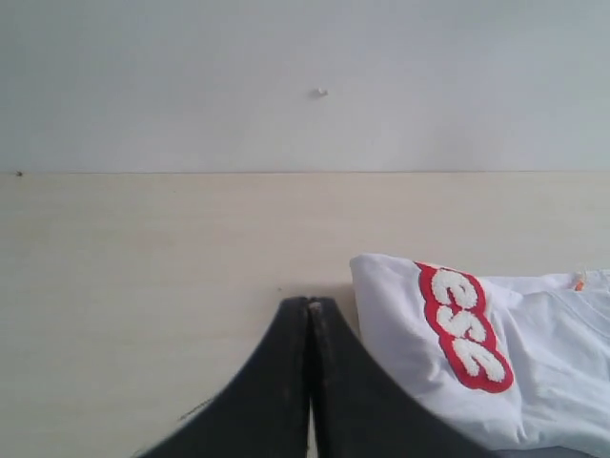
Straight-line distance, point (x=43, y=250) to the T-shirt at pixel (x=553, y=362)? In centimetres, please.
52.0 cm

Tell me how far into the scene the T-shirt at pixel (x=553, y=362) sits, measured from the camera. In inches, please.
16.7 in

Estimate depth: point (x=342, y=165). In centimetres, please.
69.4 cm

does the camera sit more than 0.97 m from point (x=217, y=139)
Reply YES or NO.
NO

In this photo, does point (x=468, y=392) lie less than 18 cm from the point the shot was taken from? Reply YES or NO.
NO

